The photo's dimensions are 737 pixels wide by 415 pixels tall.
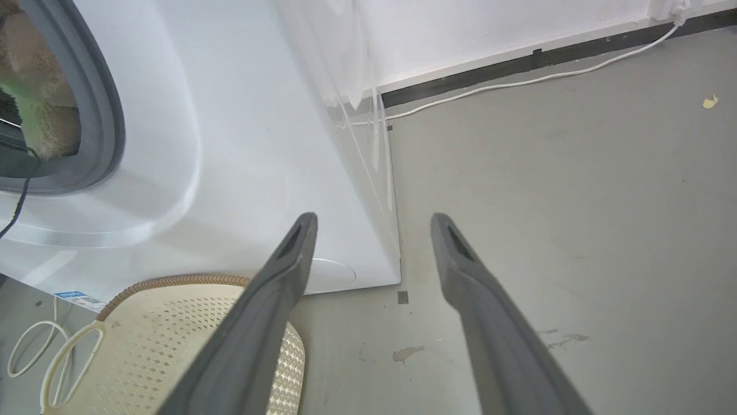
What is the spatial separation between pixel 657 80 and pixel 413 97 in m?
0.53

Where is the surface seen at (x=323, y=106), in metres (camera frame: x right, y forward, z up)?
(-0.030, 0.202, 0.070)

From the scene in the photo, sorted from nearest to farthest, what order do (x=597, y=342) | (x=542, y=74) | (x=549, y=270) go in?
(x=597, y=342), (x=549, y=270), (x=542, y=74)

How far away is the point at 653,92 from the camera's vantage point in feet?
1.78

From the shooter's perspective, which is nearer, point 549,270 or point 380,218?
point 380,218

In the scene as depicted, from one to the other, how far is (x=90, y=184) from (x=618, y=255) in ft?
2.18

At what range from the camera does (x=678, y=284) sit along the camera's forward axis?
34.3 centimetres

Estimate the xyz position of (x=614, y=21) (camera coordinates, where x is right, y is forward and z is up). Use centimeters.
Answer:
(56.4, 60.5, 41.4)

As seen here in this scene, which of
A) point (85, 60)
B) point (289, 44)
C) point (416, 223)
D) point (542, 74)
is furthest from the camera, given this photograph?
point (542, 74)

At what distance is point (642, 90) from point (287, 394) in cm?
84.2

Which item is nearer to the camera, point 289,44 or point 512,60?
point 289,44

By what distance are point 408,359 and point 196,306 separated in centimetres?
33.1

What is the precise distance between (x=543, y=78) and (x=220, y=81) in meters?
0.74

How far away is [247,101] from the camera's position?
0.637 ft

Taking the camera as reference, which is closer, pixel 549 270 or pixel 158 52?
pixel 158 52

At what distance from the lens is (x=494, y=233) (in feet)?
1.52

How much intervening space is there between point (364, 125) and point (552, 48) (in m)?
0.59

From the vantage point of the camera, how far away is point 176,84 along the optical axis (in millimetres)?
202

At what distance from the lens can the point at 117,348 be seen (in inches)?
15.69

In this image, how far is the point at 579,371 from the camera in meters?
0.32

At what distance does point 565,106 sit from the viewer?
591mm

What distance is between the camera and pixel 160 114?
0.22 meters

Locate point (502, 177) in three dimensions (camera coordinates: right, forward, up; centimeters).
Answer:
(25.8, 52.9, 5.0)
